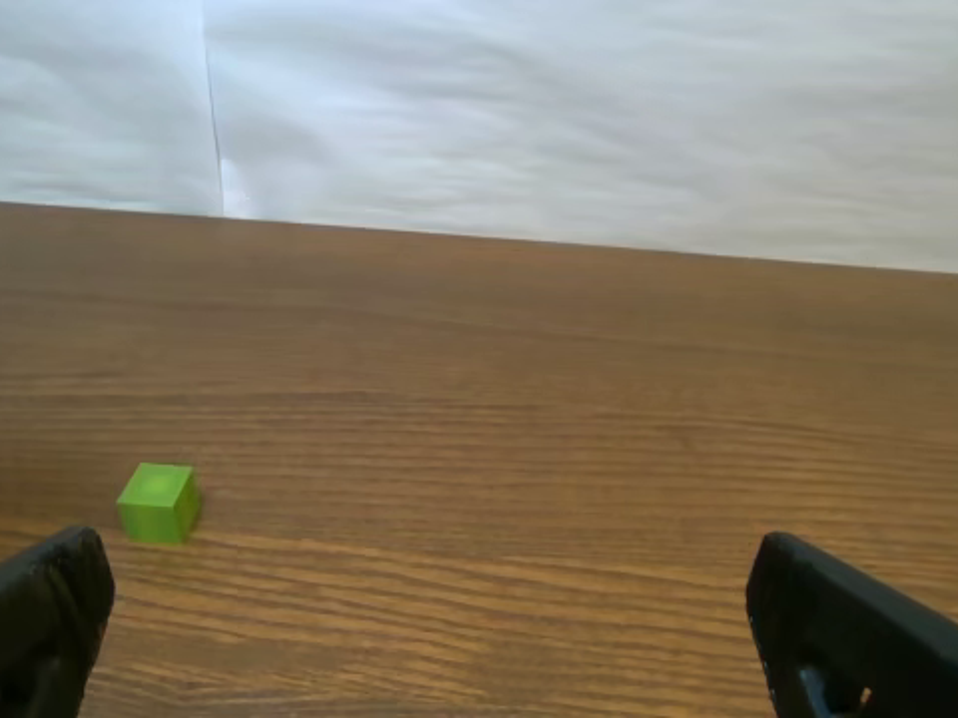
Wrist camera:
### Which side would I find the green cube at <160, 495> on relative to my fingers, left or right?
Left.

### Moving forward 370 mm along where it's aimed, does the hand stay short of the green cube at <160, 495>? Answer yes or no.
No.

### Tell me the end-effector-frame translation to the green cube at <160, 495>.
127 mm to the left, then 124 mm down, then 164 mm forward.

